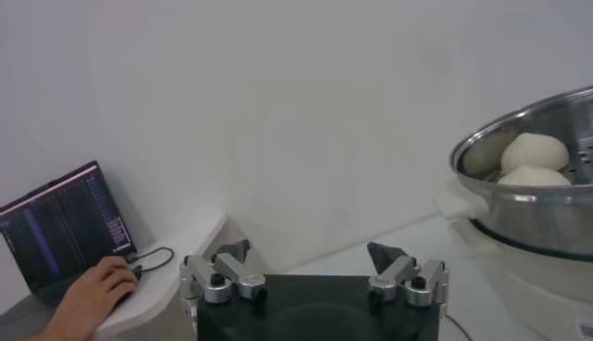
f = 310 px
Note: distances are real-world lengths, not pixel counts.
- Distance of pixel (454, 252) relative to pixel (283, 106)? Reply in plain English.
- Best guess: 0.462 meters.
- pixel (283, 106) vs pixel (24, 235), which is further away
Reply in plain English.
- The farther one is pixel (24, 235).
- Would you say pixel (454, 252) or pixel (108, 92) is farther from the camera? Reply in plain English.
- Pixel (108, 92) is more distant.
- Which one is farther, camera-wise: pixel (81, 292) or pixel (577, 304)? Reply in plain English.
- Pixel (81, 292) is further away.
